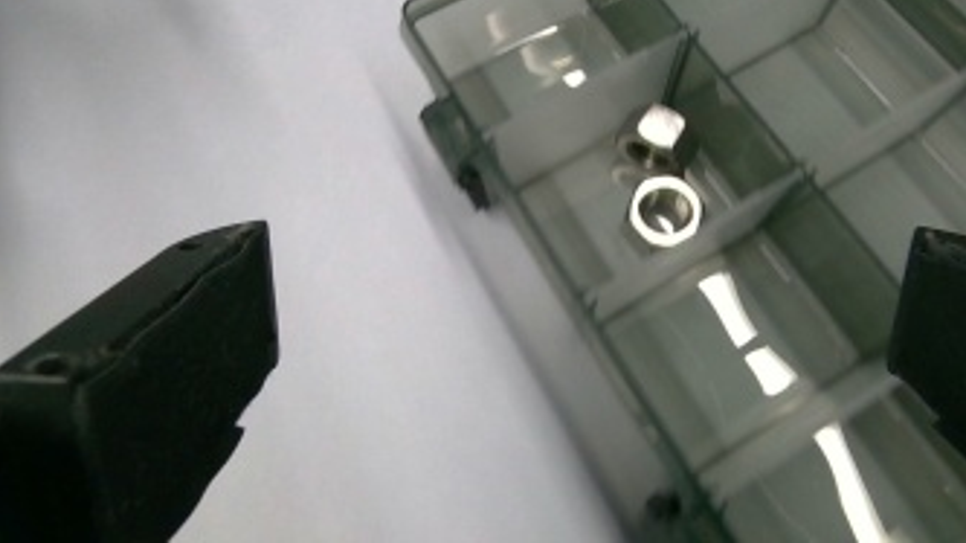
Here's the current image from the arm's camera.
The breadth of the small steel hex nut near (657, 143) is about 21 millimeters.
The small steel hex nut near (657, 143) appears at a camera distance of 180 millimeters.
